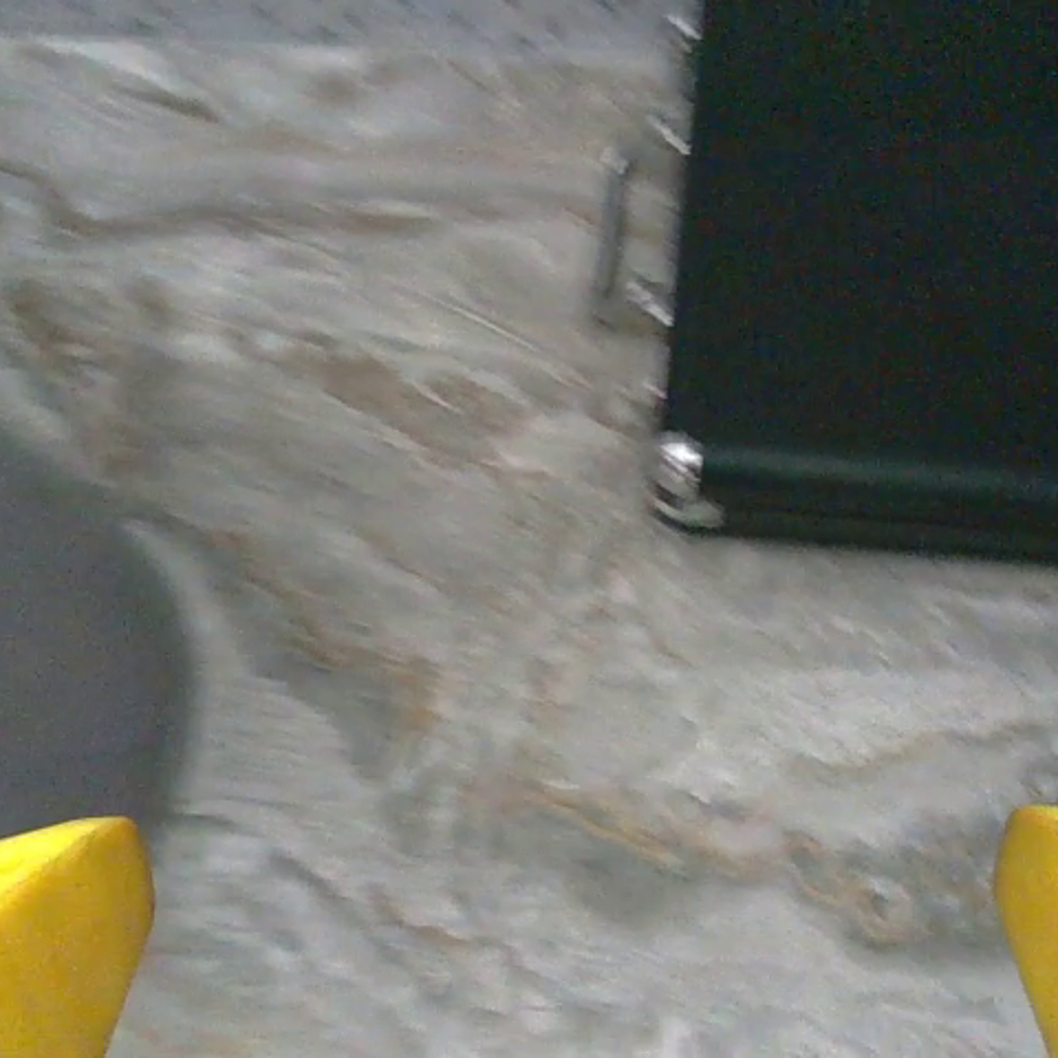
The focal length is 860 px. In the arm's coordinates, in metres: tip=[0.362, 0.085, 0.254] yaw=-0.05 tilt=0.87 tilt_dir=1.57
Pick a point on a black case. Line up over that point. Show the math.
Black case: at (937, 241)
Spot straight below the gripper: (614, 902)
Gap right in the picture ≈ 0.132 m
Gap up in the picture ≈ 0.226 m
Picture right, in the arm's axes = (cos(yaw), sin(yaw)) = (cos(-0.05), sin(-0.05)) = (0.999, -0.050)
Picture up, in the arm's axes = (-sin(yaw), cos(yaw)) = (0.050, 0.999)
Move = gap right × picture right + gap up × picture up = 0.132 × (0.999, -0.050) + 0.226 × (0.050, 0.999) = (0.143, 0.219) m
Target = tip + move = (0.362, 0.085) + (0.143, 0.219) = (0.505, 0.304) m
Length of the move = √(0.143² + 0.219²) = 0.262 m
Lined up already (within 0.02 m)? 0.262 ≥ 0.02, so no
